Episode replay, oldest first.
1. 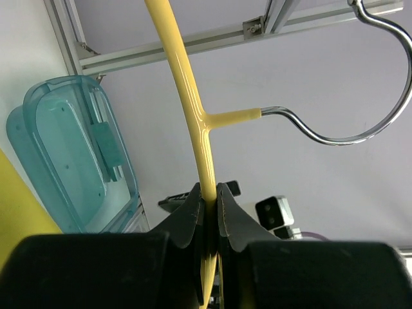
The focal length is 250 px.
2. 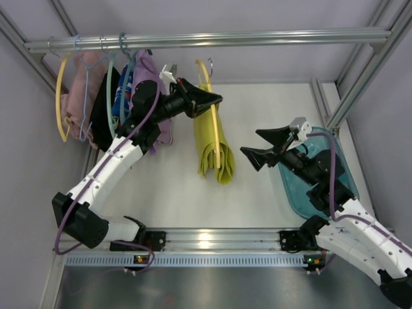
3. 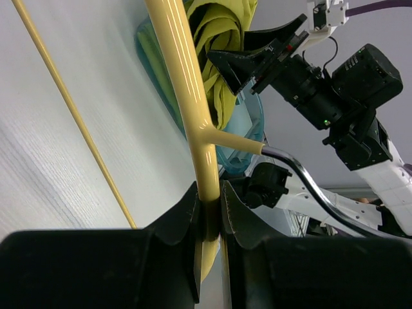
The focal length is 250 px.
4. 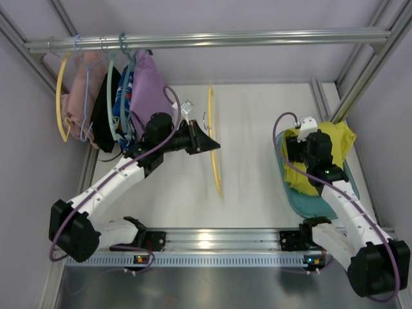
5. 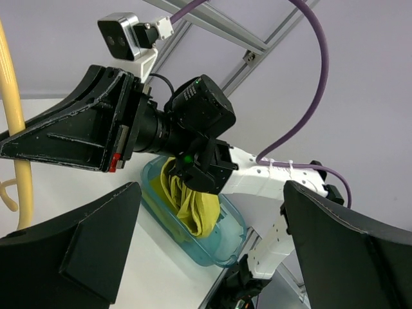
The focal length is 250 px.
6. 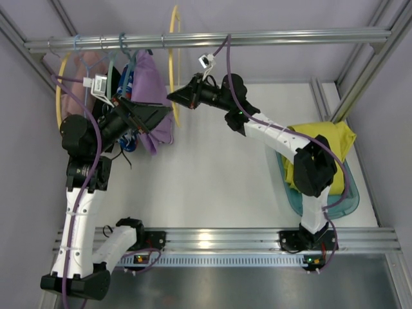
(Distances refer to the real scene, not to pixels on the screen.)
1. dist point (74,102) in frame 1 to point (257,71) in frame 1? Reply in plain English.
Roughly 48 centimeters in a straight line.
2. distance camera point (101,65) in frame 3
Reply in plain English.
Maybe 38 centimeters.
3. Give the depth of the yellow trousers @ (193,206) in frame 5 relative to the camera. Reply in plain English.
Around 65 centimeters.
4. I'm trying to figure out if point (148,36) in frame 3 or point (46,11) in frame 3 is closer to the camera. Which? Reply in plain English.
It's point (46,11) in frame 3.
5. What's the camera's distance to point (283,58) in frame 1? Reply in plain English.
That's 68 centimeters.
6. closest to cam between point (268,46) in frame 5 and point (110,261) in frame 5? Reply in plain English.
Point (110,261) in frame 5, I think.
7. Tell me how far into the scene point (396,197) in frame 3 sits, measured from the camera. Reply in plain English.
40 centimeters.
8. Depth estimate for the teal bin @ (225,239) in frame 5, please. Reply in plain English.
Roughly 84 centimeters.
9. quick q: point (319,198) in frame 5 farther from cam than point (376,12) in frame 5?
no
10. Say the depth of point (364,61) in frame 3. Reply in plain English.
Somewhere near 29 centimeters.
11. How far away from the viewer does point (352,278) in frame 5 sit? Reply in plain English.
About 8 centimeters from the camera.
